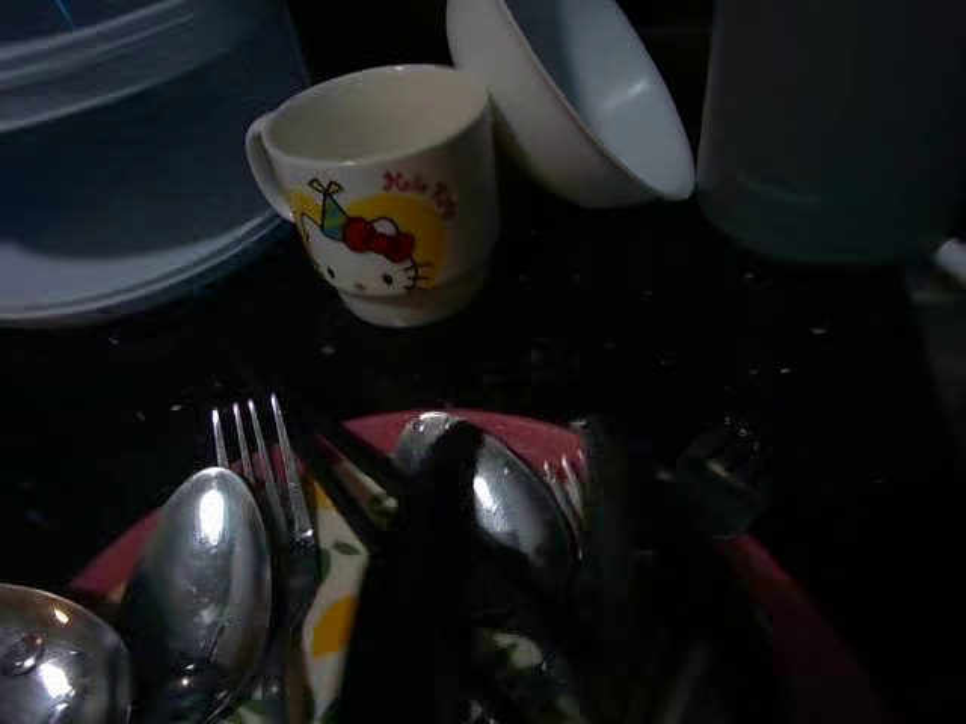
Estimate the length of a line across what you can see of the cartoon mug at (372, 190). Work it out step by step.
Physical size ≈ 11.2 cm
Edge pixels: (365, 70), (381, 325)
Size in pixels = √((381 - 365)² + (325 - 70)²) = 256 px
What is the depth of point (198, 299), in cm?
30.3
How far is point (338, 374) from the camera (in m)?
0.25
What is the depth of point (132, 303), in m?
0.29
